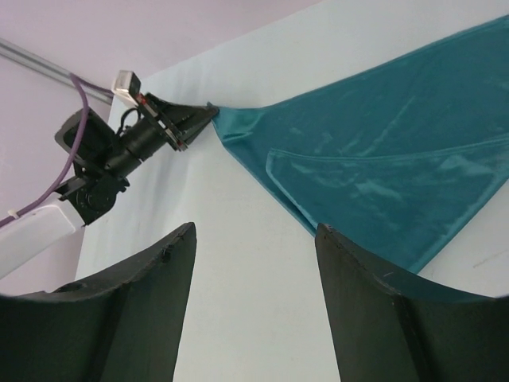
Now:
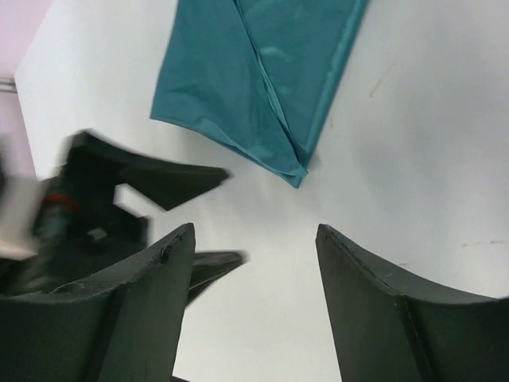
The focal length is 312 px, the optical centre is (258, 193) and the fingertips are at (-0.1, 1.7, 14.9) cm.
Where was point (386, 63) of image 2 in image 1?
[493, 249]
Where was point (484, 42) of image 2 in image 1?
out of view
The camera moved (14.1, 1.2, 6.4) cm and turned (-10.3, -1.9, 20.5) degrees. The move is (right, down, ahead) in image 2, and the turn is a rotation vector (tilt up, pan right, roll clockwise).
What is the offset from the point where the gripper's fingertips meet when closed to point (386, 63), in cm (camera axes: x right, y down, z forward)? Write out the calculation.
In image 1: (493, 249)
Lens distortion: small
Corrected for the turn = (493, 249) rotated by (10.3, 1.9, -20.5) degrees = (506, 104)
Parallax in x = 506 − 386 = 120 px
Pixels from centre = 506 − 258 = 248 px
Depth = (focal length × move right − pixels from centre × move ahead) / parallax = (312 × 14.1 − 248 × 6.4) / 120 = (4399.2 − 1587.2) / 120 = 2812 / 120 = 23.4 cm
Right of the camera = (x − centre x) × depth / focal length = (386 − 258) × 23.4 / 312 = 9.6 cm
Down from the camera = (y − centre y) × depth / focal length = (63 − 193) × 23.4 / 312 = -9.8 cm
Offset = (right, down, depth) − fingertips = (9.6, -9.8, 23.4) − (-0.1, 1.7, 14.9) = (9.7, -11.5, 8.5) cm
Would the fingertips close on that exact spot? no
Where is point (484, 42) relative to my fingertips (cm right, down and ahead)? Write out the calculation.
In image 1: out of view, so can't triangulate
Estimated depth ≈ 19.0 cm
Right of the camera ≈ 14.0 cm
Down from the camera ≈ -9.3 cm
Offset = (right, down, depth) − fingertips = (14.0, -9.3, 19.0) − (-0.1, 1.7, 14.9) = (14.1, -11.0, 4.1) cm
Would the fingertips close on that exact spot? no
